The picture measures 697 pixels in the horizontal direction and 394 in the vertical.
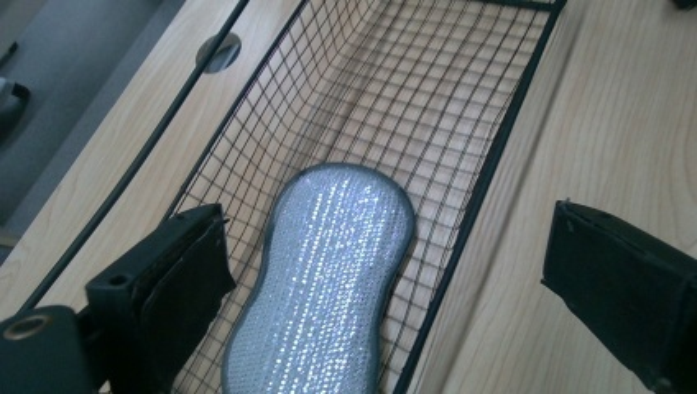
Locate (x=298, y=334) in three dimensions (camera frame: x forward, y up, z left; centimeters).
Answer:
(20.8, -8.0, 2.9)

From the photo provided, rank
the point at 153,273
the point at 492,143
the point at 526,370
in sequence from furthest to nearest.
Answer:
the point at 492,143, the point at 526,370, the point at 153,273

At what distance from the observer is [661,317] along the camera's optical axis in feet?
0.206

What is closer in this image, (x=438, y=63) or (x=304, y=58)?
(x=438, y=63)

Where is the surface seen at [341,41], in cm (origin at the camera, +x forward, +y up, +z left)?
(30.2, 13.2, 0.7)

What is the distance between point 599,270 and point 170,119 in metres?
0.327

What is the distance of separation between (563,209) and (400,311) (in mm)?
149

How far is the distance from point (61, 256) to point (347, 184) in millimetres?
256

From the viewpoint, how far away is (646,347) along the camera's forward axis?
0.216 ft

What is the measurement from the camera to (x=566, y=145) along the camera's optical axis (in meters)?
0.225

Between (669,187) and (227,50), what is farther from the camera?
(227,50)

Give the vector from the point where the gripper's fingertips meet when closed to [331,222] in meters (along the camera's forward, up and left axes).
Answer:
(0.113, -0.008, 0.021)

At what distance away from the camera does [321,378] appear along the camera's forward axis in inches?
7.75

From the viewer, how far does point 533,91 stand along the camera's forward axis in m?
0.244

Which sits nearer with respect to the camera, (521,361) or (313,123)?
(521,361)

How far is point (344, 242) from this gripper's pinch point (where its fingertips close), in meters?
0.110

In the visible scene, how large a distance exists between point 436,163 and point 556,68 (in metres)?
0.107

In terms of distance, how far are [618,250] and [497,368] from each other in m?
0.151

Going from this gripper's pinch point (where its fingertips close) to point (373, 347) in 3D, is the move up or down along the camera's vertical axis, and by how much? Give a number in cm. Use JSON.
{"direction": "down", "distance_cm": 7.7}

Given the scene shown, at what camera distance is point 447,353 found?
0.665 ft

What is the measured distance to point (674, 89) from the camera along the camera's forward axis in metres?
0.220

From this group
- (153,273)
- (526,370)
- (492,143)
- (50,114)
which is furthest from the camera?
(50,114)

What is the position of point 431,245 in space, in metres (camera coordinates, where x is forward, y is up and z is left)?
(0.225, -0.030, -0.052)

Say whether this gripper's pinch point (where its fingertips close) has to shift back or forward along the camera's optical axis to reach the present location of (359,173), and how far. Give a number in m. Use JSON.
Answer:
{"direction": "forward", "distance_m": 0.121}

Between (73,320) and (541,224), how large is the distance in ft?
0.736

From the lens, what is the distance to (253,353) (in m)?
0.210

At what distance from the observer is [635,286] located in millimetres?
67
